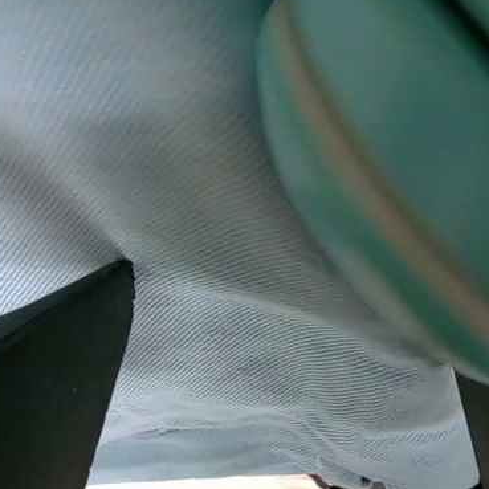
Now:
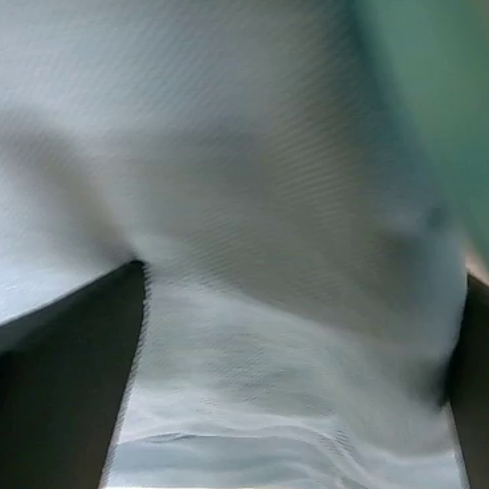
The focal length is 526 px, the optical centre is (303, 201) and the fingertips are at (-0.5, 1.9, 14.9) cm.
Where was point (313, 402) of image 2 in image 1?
[288, 390]
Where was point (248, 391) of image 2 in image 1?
[227, 383]
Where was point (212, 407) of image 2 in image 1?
[189, 402]
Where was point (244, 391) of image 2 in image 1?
[223, 384]
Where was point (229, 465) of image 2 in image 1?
[214, 455]
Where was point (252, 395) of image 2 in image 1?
[230, 387]
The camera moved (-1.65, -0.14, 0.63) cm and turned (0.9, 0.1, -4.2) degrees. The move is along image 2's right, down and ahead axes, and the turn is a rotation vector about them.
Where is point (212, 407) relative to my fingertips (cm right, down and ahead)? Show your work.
In image 1: (189, 402)
Lens distortion: small
With the camera's turn undone = (189, 402) rotated by (-0.9, -0.1, 4.2) degrees = (173, 403)
Parallax in x = 173 - 212 = -39 px
Pixels from centre = 173 - 303 = -130 px
Depth = (focal length * move right - pixels from centre * move ahead) / parallax = (526 * (-1.65) - (-130) * 0.63) / (-39) = (-867.9 - (-81.9)) / (-39) = -786 / (-39) = 20.2 cm
Right of the camera = (x - centre x) * depth / focal length = (212 - 303) * 20.2 / 526 = -3.5 cm
Down from the camera = (y - centre y) * depth / focal length = (407 - 201) * 20.2 / 526 = 7.9 cm
From the fingertips = (right, down, depth) - fingertips = (-3.5, 7.9, 20.2) - (-0.5, 1.9, 14.9) = (-3.0, 6.0, 5.3) cm
Would the fingertips close on that exact spot? no
